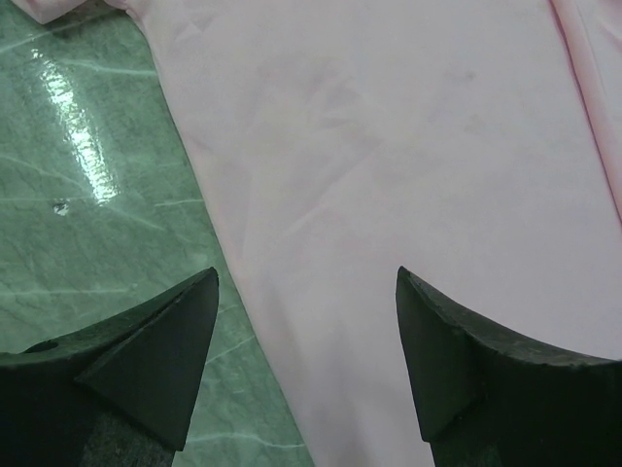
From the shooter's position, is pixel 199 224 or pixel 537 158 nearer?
pixel 199 224

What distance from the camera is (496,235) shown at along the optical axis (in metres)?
0.267

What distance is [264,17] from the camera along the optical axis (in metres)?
0.234

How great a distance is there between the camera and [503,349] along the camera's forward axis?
73mm

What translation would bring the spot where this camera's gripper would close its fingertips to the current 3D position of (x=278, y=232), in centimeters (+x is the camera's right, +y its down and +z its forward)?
(-1.9, -1.8, 8.6)

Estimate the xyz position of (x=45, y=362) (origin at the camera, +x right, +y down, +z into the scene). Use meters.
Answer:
(-0.044, 0.021, 0.061)

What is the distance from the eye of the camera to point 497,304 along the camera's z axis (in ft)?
0.873

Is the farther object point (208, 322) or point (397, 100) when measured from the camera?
point (397, 100)

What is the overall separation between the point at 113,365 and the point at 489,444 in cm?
7.3

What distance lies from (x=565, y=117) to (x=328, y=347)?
0.240 metres

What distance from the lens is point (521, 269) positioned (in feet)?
0.889

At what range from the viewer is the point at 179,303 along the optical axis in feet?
0.356

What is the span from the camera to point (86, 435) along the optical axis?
68mm

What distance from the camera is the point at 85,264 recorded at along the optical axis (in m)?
0.213

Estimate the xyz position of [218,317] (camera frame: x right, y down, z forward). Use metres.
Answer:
(-0.060, 0.051, 0.228)

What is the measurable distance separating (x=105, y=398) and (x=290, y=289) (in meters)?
0.166

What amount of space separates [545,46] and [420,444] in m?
0.295

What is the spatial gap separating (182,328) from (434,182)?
198 mm

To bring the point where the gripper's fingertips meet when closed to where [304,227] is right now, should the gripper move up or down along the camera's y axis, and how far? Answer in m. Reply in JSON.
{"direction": "up", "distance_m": 0.021}

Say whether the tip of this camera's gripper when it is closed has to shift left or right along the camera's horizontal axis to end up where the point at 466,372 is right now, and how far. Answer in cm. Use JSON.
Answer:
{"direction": "right", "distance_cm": 3.5}

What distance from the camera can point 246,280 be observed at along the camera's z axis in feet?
0.756

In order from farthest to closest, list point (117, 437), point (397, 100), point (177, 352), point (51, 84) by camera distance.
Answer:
point (397, 100) → point (51, 84) → point (177, 352) → point (117, 437)

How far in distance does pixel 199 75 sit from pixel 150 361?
18.6 cm

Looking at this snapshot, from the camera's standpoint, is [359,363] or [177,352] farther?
[359,363]

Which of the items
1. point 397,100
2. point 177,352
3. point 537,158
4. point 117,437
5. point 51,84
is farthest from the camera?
point 537,158

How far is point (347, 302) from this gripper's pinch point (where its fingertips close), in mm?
101

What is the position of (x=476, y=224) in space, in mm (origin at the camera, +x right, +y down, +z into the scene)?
(109, -5, 264)
